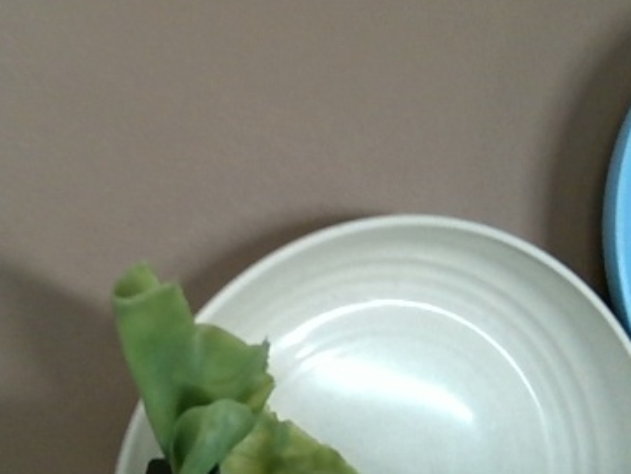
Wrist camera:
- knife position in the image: not in view
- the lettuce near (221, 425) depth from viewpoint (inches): 5.6
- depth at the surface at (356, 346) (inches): 9.4
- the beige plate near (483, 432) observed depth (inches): 10.0
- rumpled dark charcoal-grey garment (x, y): not in view
